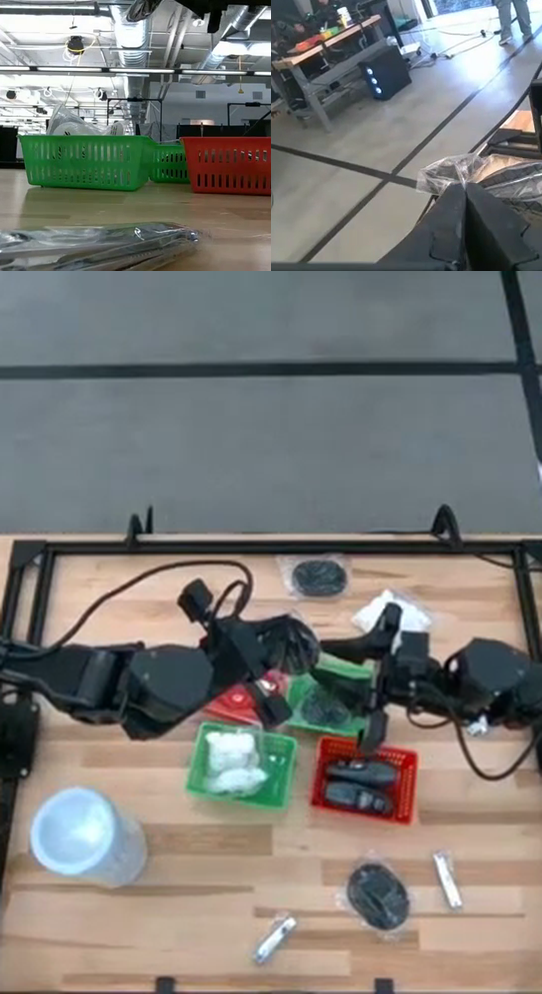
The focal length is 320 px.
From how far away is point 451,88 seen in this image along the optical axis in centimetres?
341.6

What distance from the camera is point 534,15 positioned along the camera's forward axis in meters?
4.503

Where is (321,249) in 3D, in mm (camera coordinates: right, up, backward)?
(-524, -716, -2047)

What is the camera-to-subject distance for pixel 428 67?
14.118 ft

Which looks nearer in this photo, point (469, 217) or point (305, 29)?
point (469, 217)

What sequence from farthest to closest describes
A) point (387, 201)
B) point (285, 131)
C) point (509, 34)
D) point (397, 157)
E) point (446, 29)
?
1. point (446, 29)
2. point (285, 131)
3. point (509, 34)
4. point (397, 157)
5. point (387, 201)

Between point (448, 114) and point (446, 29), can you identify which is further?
point (446, 29)

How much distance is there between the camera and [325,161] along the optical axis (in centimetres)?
306.9

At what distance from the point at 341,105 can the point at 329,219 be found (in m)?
2.213

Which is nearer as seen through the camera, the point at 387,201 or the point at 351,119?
the point at 387,201

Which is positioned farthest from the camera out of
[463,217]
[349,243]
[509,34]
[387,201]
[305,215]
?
[509,34]

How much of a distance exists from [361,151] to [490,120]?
46.82 inches

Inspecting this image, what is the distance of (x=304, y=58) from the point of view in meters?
3.068

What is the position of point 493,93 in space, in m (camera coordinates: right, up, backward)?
(0.827, 0.396, -2.958)

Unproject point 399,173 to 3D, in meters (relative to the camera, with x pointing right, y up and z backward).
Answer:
(-0.043, -0.287, -2.427)

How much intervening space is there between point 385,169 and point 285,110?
107.62 inches

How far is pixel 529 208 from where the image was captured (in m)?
0.112

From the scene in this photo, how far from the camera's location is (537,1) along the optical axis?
4.599 m

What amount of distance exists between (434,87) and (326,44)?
3.958 ft

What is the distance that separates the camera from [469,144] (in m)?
2.399

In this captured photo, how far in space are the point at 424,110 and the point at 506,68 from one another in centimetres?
98.9

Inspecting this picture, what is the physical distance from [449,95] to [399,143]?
33.32 inches

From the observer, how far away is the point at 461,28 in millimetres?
5051
